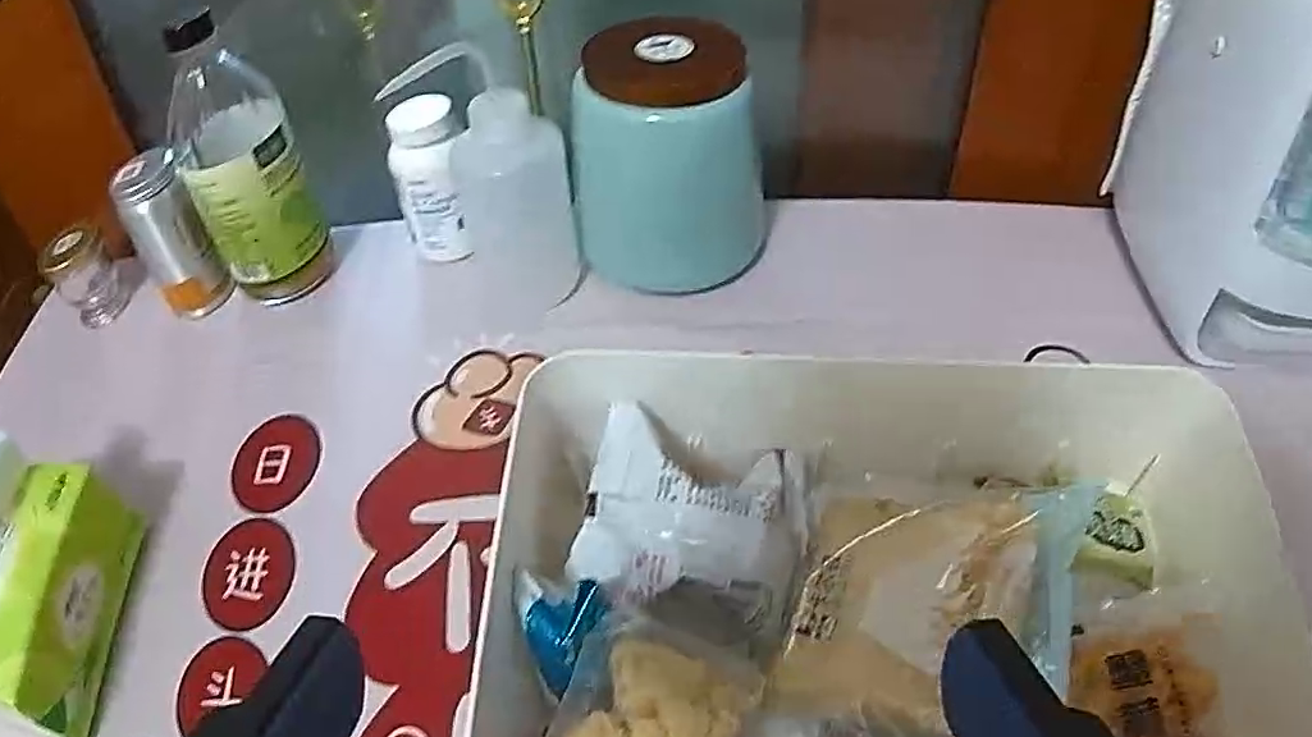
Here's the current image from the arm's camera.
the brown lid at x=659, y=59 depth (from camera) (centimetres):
37.3
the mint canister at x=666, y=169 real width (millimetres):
97
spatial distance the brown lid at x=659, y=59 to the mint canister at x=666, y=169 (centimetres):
5.8
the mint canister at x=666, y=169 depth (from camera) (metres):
0.388
